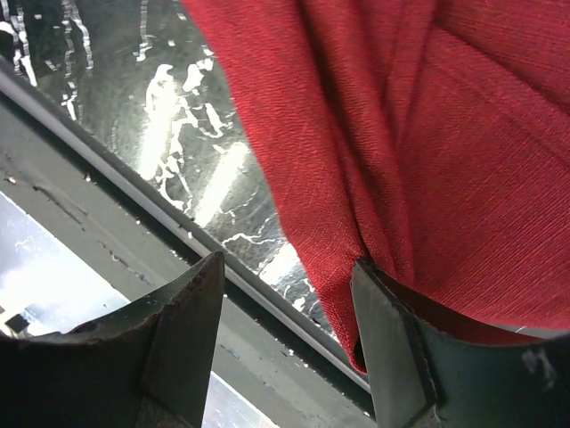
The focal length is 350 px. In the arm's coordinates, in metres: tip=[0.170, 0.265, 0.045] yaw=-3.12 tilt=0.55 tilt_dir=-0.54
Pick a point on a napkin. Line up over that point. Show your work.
Napkin: at (445, 160)
Spot straight below the gripper: (296, 247)
Gap right in the picture ≈ 0.051 m
Gap up in the picture ≈ 0.044 m
Picture right, in the arm's axes = (cos(yaw), sin(yaw)) = (cos(-3.12), sin(-3.12)) = (-1.000, -0.022)
Picture up, in the arm's axes = (-sin(yaw), cos(yaw)) = (0.022, -1.000)
Move = gap right · picture right + gap up · picture up = 0.051 · (-1.000, -0.022) + 0.044 · (0.022, -1.000) = (-0.050, -0.045) m
Target = tip + move = (0.170, 0.265) + (-0.050, -0.045) = (0.120, 0.220) m
Distance to move = √((-0.050)² + (-0.045)²) = 0.067 m
Lined up before the move (within 0.02 m)? 0.067 ≥ 0.02, so no
